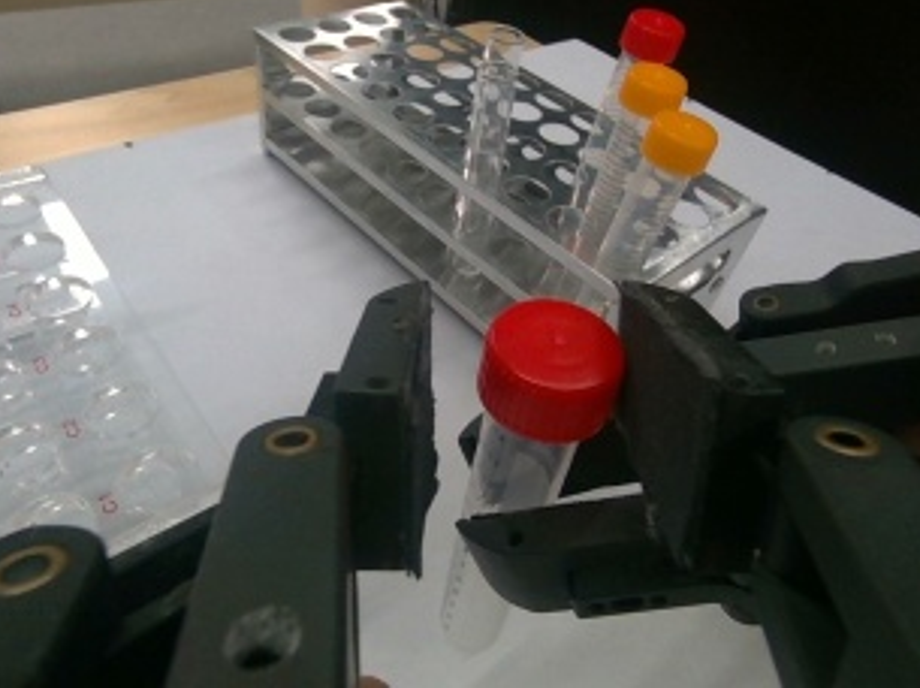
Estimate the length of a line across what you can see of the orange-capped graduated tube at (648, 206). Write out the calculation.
Real size ≈ 6.0 cm
Edge pixels: (612, 279), (694, 115)
Size in the image = sqrt((694 - 612)^2 + (279 - 115)^2) = 183 px
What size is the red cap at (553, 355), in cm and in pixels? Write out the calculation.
Real size ≈ 2.1 cm
Edge pixels: (537, 438), (564, 302)
Size in the image = sqrt((564 - 537)^2 + (438 - 302)^2) = 139 px
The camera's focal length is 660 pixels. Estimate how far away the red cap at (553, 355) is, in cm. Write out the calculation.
Distance = focal length * real size / size in the image = 660 * 2.1 / 139 = 10.0 cm
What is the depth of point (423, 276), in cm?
30.7
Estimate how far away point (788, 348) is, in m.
0.121
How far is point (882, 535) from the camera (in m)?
0.054
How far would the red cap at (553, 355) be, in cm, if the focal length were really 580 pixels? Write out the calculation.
Distance = focal length * real size / size in the image = 580 * 2.1 / 139 = 8.8 cm
